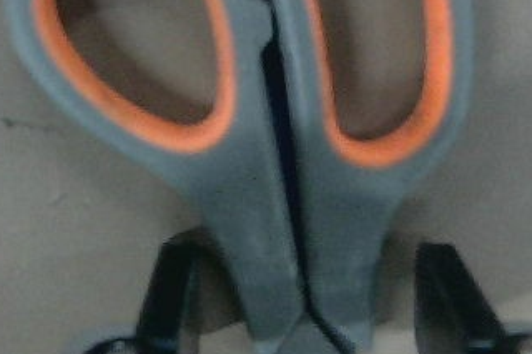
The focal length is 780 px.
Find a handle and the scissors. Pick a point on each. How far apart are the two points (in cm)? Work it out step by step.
Handle: at (354, 178), depth ≈ 14.1 cm
Scissors: at (300, 261), depth ≈ 14.9 cm
Gap in the image plane ≈ 1.9 cm
Depth gap = 14.9 - 14.1 = 0.8 cm
Straight-line distance = √(gap in the image plane² + depth gap²) = √(1.9² + 0.8²) = 2.1 cm
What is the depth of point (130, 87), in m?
0.143
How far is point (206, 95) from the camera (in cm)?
14.5
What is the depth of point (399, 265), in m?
0.155
